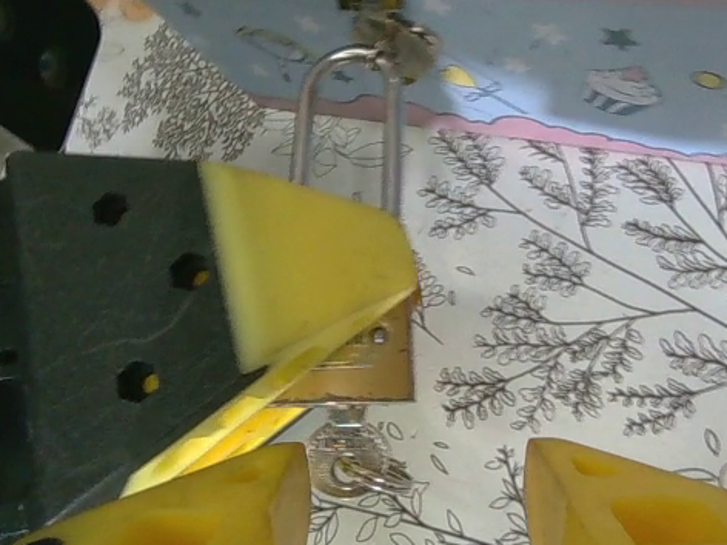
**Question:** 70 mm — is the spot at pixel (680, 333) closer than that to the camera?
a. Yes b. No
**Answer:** b

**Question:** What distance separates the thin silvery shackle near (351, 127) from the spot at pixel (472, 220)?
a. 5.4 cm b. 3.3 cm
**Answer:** a

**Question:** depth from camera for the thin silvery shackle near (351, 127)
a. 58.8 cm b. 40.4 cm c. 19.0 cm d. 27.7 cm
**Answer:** c

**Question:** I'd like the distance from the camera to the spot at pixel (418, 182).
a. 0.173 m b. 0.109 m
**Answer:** a

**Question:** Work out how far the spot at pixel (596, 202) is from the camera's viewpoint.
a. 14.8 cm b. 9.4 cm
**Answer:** a

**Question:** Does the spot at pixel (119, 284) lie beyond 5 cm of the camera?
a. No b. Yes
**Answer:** b

